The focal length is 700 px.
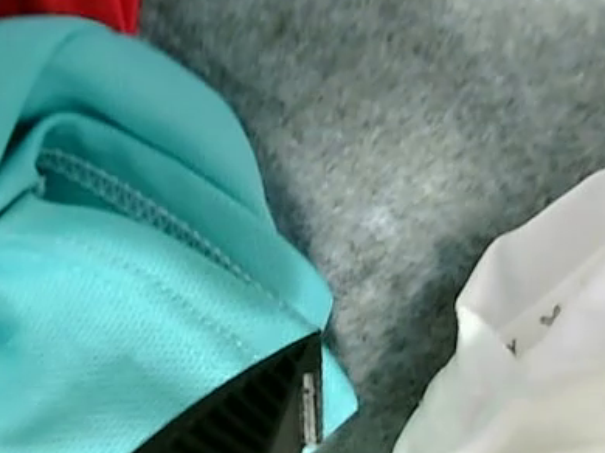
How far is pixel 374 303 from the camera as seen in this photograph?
15.5cm

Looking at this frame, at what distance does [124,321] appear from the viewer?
0.136 m

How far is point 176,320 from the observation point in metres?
0.135

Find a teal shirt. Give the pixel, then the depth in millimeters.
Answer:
(42, 280), 132 millimeters

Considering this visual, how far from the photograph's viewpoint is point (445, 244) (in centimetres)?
15.5

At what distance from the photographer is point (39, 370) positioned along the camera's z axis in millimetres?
137

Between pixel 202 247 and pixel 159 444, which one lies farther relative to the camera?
pixel 202 247

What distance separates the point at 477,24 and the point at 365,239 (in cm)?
5.1

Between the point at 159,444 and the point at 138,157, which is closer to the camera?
the point at 159,444

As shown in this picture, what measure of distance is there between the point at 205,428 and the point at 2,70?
68 mm

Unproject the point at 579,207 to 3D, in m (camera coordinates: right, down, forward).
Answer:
(0.059, -0.004, 0.146)

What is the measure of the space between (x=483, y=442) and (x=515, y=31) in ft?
0.279

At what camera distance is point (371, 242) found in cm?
15.4

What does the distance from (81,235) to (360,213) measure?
0.057m

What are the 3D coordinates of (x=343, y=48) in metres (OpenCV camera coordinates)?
(0.009, -0.037, 0.148)

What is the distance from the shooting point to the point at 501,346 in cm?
13.1

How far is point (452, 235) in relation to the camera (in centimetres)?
15.4
